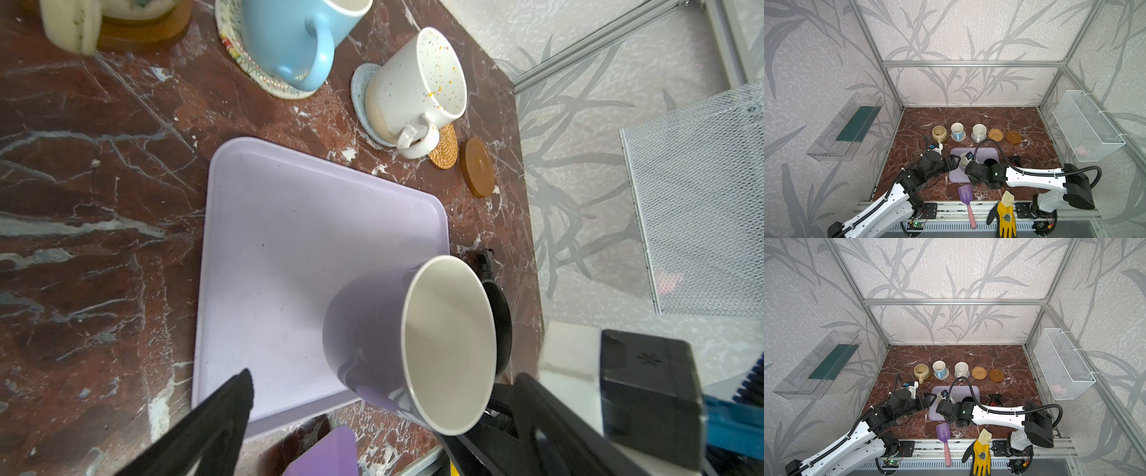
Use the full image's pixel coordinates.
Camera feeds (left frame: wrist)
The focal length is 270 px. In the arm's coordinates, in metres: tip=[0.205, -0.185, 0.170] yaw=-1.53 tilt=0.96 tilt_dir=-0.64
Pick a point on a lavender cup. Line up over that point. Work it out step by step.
Lavender cup: pixel (368, 330)
Spot straight below the gripper: (239, 344)
Gap right in the picture ≈ 0.030 m
Gap up in the picture ≈ 0.015 m
Picture right, in the arm's axes = (cos(yaw), sin(yaw)) = (cos(-1.53), sin(-1.53)) = (0.041, -0.999)
Picture up, in the arm's axes = (-sin(yaw), cos(yaw)) = (0.999, 0.041)
Move = gap right · picture right + gap up · picture up = 0.030 · (0.041, -0.999) + 0.015 · (0.999, 0.041) = (0.016, -0.029) m
New position = tip + move = (0.205, -0.185) + (0.016, -0.029) = (0.221, -0.214) m
Distance to move = √(0.016² + (-0.029)²) = 0.033 m
Already lined up (within 0.02 m)? 0.033 ≥ 0.02, so no
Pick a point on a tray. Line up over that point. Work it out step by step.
Tray: pixel (289, 230)
Spot straight below the gripper: (239, 344)
Gap right in the picture ≈ 0.034 m
Gap up in the picture ≈ 0.091 m
Picture right, in the arm's axes = (cos(yaw), sin(yaw)) = (cos(-1.53), sin(-1.53)) = (0.041, -0.999)
Picture up, in the arm's axes = (-sin(yaw), cos(yaw)) = (0.999, 0.041)
Move = gap right · picture right + gap up · picture up = 0.034 · (0.041, -0.999) + 0.091 · (0.999, 0.041) = (0.092, -0.030) m
New position = tip + move = (0.205, -0.185) + (0.092, -0.030) = (0.297, -0.215) m
Distance to move = √(0.092² + (-0.030)²) = 0.097 m
Already lined up (within 0.02 m)? 0.097 ≥ 0.02, so no
